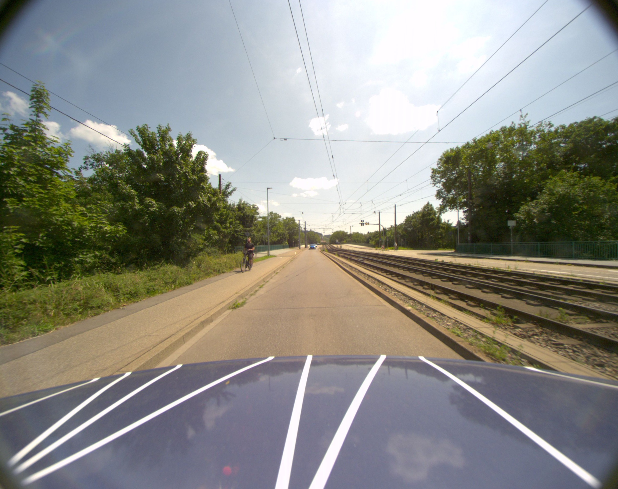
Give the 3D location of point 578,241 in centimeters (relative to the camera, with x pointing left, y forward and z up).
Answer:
(-2021, 1634, 44)

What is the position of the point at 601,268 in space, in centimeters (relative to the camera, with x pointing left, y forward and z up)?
(-1615, 1203, -119)

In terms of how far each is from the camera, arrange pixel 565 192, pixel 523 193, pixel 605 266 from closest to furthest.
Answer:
pixel 605 266, pixel 565 192, pixel 523 193

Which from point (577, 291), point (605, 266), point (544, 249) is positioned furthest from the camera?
point (544, 249)

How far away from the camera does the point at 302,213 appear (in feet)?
146

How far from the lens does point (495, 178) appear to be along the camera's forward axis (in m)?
27.4

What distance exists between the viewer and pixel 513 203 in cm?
2517

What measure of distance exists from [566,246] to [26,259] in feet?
111

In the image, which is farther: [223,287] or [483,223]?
[483,223]

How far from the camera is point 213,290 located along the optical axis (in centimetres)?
748

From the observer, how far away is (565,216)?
1816 centimetres

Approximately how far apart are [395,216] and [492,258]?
38603 mm

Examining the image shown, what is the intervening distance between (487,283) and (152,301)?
37.0ft

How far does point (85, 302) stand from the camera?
4.45 m

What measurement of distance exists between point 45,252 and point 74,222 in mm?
794

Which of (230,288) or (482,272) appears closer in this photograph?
(230,288)

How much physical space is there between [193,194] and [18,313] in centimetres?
572

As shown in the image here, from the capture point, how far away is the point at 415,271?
1112cm

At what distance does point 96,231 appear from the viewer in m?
5.62

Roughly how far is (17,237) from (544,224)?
31.3 meters

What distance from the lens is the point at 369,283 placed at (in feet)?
26.6

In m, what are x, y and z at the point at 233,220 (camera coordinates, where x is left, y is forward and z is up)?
(10.36, 29.17, 3.59)

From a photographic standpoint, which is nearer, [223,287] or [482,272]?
[223,287]
